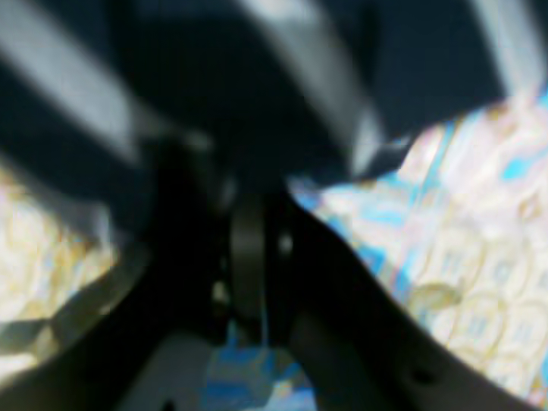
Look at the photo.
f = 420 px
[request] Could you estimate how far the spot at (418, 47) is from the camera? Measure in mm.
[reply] approximately 152 mm
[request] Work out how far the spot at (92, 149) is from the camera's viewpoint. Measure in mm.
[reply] approximately 117 mm
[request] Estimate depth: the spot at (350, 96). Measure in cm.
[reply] approximately 14.1 cm
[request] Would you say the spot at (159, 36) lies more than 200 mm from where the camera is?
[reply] nope
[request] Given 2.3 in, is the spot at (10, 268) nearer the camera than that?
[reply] nope
